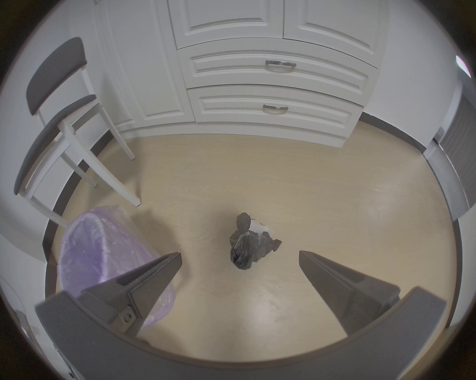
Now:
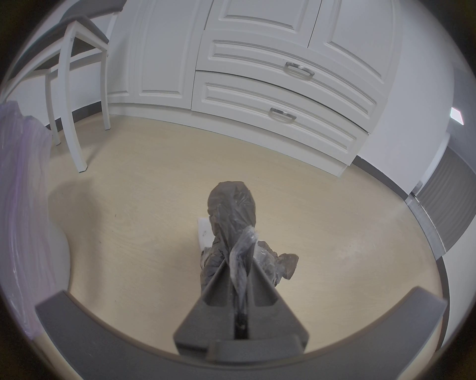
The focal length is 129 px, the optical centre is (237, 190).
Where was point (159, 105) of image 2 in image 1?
[167, 123]
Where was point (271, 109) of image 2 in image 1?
[264, 106]
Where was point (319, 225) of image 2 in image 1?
[311, 205]
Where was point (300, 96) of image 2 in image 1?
[287, 88]
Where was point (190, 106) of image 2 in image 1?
[193, 118]
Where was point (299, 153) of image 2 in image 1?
[299, 135]
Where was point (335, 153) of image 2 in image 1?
[332, 129]
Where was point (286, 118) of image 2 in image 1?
[279, 110]
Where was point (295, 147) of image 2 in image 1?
[294, 131]
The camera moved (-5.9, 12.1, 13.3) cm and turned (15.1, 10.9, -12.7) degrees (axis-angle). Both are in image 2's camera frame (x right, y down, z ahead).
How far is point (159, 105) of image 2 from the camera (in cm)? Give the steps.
Same point in image 1: (167, 123)
Lens distortion: too large to triangulate
Depth by eye ≈ 52.8 cm
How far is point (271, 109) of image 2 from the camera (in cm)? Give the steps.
Same point in image 1: (264, 106)
Lens distortion: too large to triangulate
Depth by eye ≈ 45.1 cm
